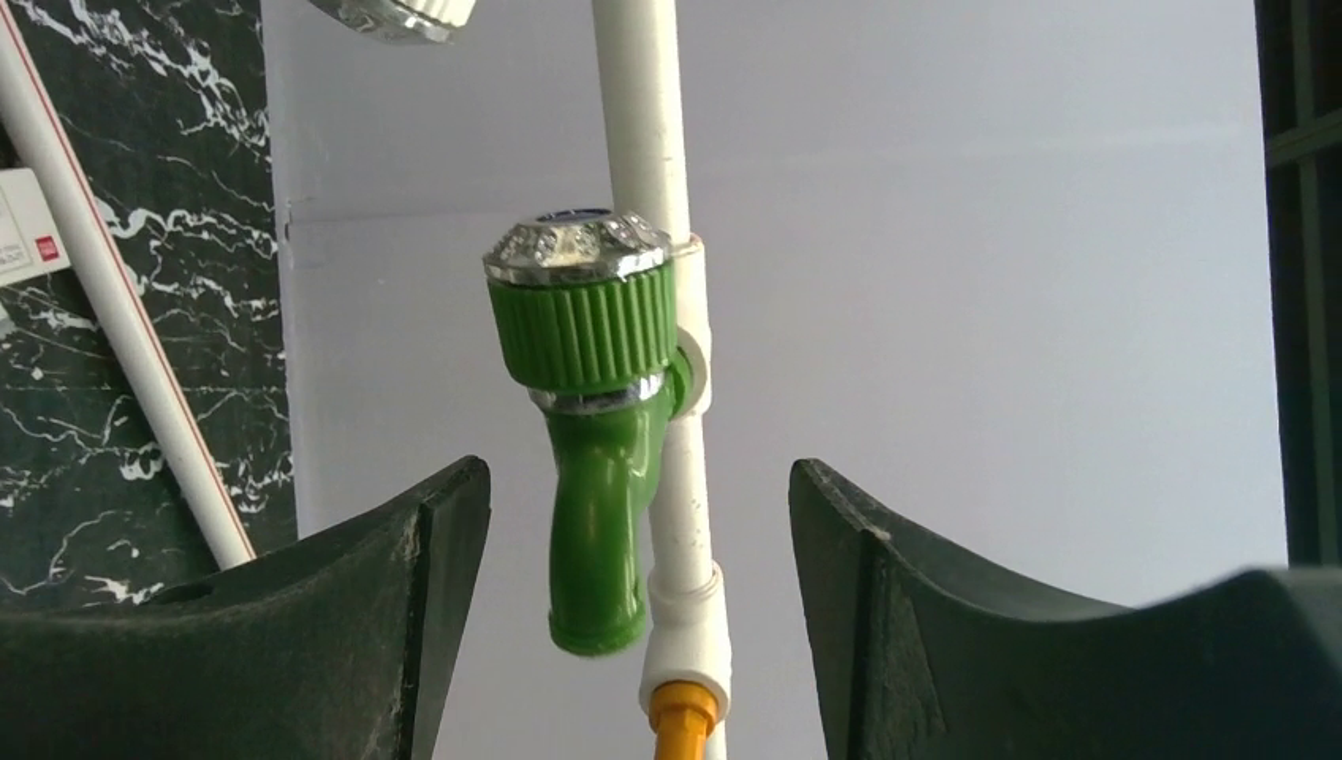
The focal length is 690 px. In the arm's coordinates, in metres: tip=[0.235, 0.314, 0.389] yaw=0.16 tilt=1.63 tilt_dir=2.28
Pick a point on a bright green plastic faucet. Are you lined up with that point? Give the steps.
Bright green plastic faucet: at (580, 262)
Where the gripper would land, going straight down: (636, 468)
Gap right in the picture ~ -0.046 m
Gap up in the picture ~ -0.008 m (measured in the arm's xy plane; from this camera angle, the point appears above the landing spot)
Picture right, in the arm's axes = (cos(yaw), sin(yaw)) = (cos(0.16), sin(0.16)) = (0.987, 0.159)
Picture up, in the arm's axes = (-sin(yaw), cos(yaw)) = (-0.159, 0.987)
Move = gap right * picture right + gap up * picture up = -0.046 * (0.987, 0.159) + (-0.008) * (-0.159, 0.987) = (-0.044, -0.015) m
Goal = tip + move = (0.235, 0.314) + (-0.044, -0.015) = (0.191, 0.299) m
Length of the move = sqrt((-0.044)**2 + (-0.015)**2) = 0.046 m
Lined up (within 0.02 m)? 0.046 >= 0.02, so no
